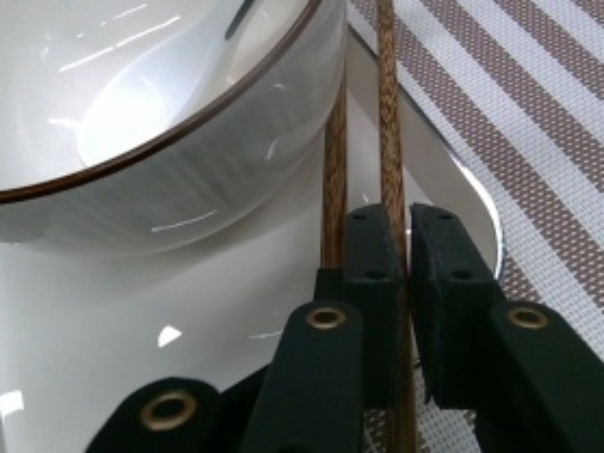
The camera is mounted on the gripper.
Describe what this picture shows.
A black gripper is closing around a brown wooden chopstick, with another chopstick beside it, next to a white bowl holding a white spoon, on a white tray over a striped woven mat.

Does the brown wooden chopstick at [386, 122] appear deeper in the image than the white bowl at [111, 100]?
no

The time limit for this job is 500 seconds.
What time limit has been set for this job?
The time limit is 500 seconds.

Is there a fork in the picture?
No, there is no fork in view.

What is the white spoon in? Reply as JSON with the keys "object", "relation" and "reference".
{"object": "white spoon", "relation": "in", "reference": "white bowl"}

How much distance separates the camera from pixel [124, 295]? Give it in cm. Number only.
14.8

